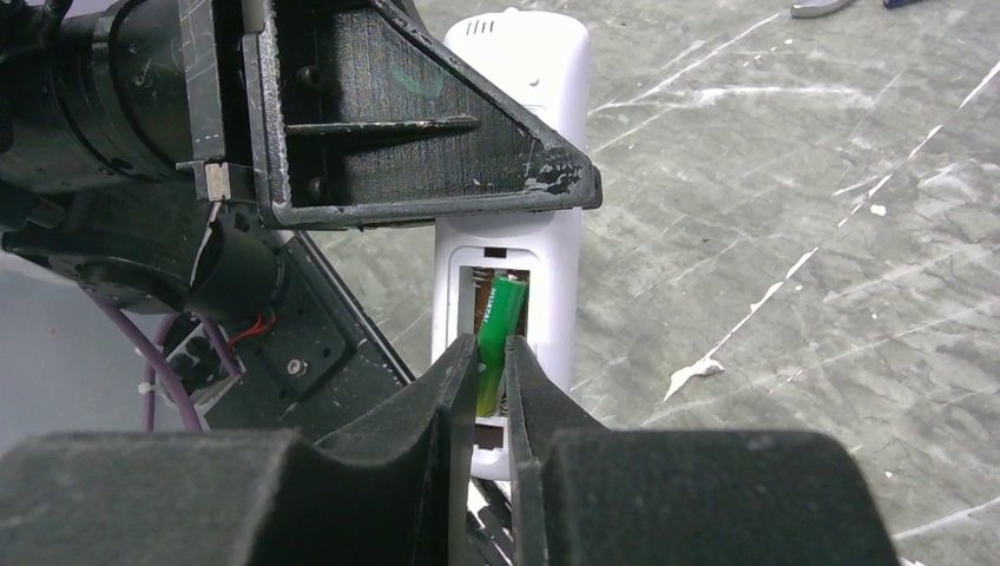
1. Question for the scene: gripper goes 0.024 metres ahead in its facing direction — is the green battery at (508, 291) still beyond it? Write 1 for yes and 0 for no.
0
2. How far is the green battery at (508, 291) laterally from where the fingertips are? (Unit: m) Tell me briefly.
Probably 0.006 metres to the right.
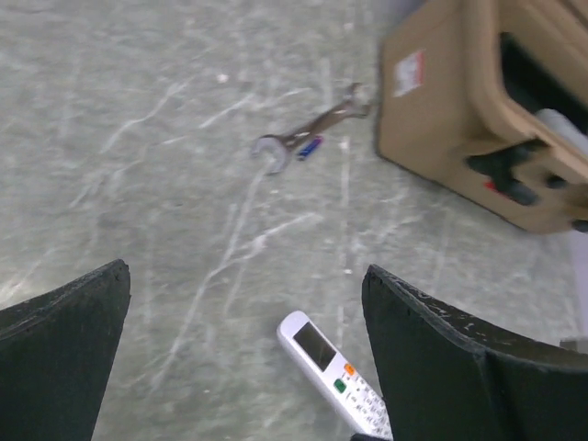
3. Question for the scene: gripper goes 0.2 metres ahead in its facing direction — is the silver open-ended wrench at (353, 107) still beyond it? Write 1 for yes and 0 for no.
1
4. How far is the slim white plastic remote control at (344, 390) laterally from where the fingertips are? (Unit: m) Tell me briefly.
Probably 0.072 metres to the right.
